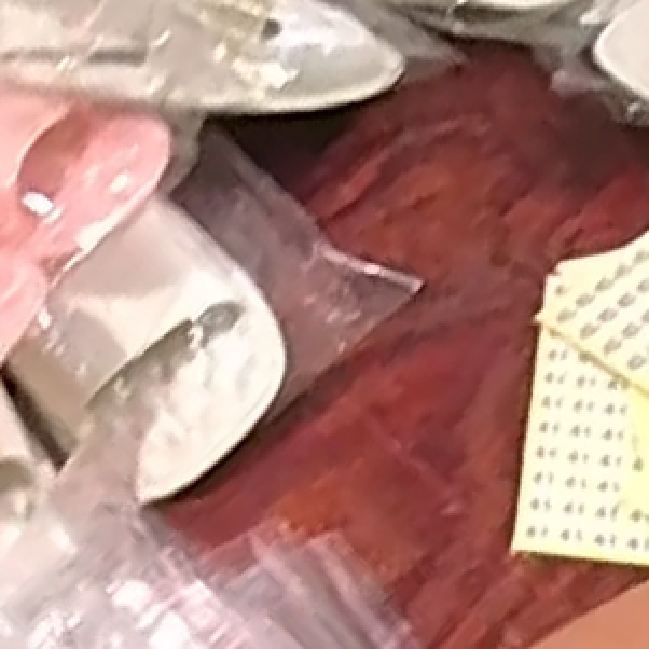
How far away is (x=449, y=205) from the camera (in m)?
0.70

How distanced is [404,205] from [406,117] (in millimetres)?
98

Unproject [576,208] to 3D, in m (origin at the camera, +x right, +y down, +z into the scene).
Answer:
(0.127, -0.058, 0.719)

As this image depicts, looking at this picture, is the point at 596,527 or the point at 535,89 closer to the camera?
the point at 596,527

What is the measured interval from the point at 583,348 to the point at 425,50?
0.21 metres

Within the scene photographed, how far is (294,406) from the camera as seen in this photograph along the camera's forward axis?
621 mm

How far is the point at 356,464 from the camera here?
0.60 metres

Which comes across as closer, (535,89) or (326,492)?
(326,492)

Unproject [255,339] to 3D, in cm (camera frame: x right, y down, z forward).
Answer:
(-2.9, 0.7, 61.0)

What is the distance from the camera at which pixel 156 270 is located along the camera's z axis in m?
0.61

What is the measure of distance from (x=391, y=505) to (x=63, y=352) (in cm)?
15.0

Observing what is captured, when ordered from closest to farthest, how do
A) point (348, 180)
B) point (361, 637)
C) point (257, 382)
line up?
point (361, 637), point (257, 382), point (348, 180)

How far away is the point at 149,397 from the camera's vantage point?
2.028ft

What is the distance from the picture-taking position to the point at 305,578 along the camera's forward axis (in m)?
0.55

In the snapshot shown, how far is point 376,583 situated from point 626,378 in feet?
0.52

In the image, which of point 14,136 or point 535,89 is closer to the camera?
point 14,136

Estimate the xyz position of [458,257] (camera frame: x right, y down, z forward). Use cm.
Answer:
(6.5, -3.2, 68.7)

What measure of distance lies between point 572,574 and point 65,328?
23.1cm

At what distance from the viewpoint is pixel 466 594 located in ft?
1.83

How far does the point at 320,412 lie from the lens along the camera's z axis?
0.62m

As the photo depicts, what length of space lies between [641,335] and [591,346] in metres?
0.02

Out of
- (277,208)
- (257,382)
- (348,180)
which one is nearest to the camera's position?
(257,382)

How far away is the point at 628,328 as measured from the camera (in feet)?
2.13
